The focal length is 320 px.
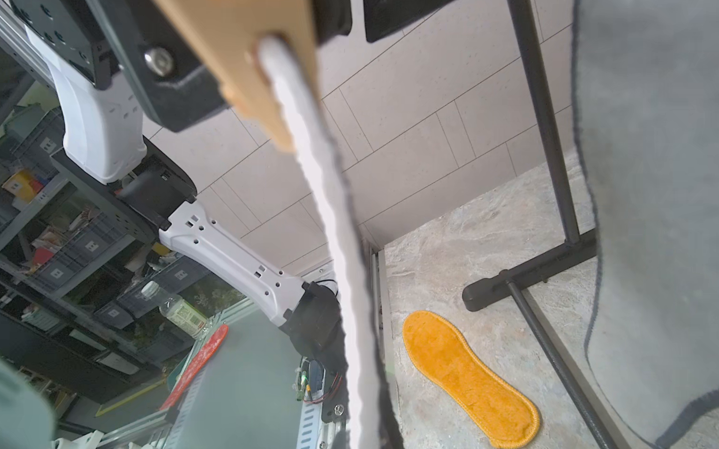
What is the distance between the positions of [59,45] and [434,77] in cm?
54.6

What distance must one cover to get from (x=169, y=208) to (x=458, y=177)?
557 mm

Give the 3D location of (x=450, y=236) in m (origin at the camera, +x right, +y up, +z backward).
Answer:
(0.181, -0.026, -0.632)

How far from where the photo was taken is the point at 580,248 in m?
0.43

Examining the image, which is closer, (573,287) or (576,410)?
(576,410)

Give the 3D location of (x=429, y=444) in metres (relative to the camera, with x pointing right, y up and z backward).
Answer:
(0.086, -0.253, -0.364)

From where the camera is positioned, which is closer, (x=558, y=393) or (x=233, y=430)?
(x=558, y=393)

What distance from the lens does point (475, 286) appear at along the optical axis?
0.47 metres

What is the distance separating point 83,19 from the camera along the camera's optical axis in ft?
0.68

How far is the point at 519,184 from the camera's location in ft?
2.06

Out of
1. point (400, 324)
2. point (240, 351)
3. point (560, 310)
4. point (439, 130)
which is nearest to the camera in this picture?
point (560, 310)

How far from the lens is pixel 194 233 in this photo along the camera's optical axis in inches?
17.28

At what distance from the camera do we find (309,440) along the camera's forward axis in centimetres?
45.9

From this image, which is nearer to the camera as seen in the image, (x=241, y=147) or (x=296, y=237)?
(x=241, y=147)

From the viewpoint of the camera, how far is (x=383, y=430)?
0.06 m

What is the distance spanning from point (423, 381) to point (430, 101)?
18.95 inches

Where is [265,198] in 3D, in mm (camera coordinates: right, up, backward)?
(-227, 53, -768)

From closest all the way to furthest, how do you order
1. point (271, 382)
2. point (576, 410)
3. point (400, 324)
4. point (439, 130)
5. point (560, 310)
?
point (576, 410) → point (560, 310) → point (400, 324) → point (271, 382) → point (439, 130)

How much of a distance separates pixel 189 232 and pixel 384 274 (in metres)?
0.37

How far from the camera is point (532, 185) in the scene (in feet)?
1.98

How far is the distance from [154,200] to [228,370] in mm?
467

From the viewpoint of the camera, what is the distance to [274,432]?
1.677 feet

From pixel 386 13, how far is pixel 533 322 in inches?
14.97
